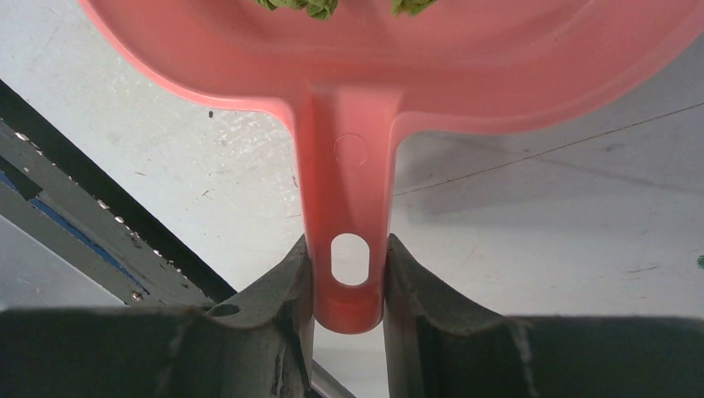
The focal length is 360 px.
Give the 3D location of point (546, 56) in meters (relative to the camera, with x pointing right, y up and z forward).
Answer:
(0.050, 0.037, 0.093)

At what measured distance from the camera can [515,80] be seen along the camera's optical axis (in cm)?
9.3

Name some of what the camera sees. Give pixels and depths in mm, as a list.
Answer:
- dustpan [465,67]: 101 mm
- black rail [75,200]: 229 mm

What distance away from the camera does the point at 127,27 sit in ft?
0.289

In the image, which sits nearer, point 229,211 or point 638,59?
point 638,59

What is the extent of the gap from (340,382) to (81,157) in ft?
0.879

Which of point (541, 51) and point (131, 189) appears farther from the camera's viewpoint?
point (131, 189)

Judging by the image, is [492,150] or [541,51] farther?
[492,150]

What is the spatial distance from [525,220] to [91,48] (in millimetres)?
187

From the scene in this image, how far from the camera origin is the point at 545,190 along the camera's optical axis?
127 mm

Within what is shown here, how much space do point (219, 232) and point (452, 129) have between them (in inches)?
6.46

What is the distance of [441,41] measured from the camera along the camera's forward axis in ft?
0.336

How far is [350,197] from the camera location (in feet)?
0.341

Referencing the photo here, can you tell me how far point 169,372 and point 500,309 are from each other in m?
0.180

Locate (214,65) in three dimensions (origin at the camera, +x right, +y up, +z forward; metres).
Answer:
(-0.039, 0.037, 0.098)

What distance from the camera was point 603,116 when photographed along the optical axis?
10.5cm

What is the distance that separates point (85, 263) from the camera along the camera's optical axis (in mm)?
290

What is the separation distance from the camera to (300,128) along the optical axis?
9.2 cm
